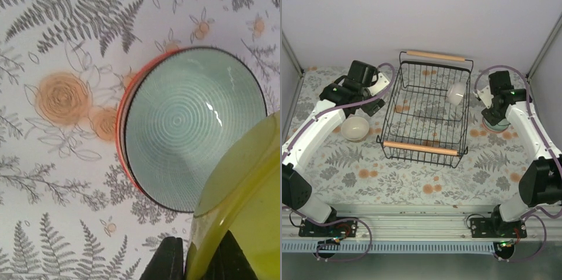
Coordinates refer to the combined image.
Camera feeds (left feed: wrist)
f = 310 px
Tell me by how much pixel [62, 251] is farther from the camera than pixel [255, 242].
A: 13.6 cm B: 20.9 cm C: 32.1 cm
A: 13.6 cm
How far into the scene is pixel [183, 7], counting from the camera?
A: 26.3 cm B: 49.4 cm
A: 26.3 cm
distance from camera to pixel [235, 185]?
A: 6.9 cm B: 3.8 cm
A: 6.9 cm
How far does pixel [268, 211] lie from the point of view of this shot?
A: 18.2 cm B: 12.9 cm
B: 12.9 cm
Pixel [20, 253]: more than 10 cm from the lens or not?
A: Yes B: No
A: Yes
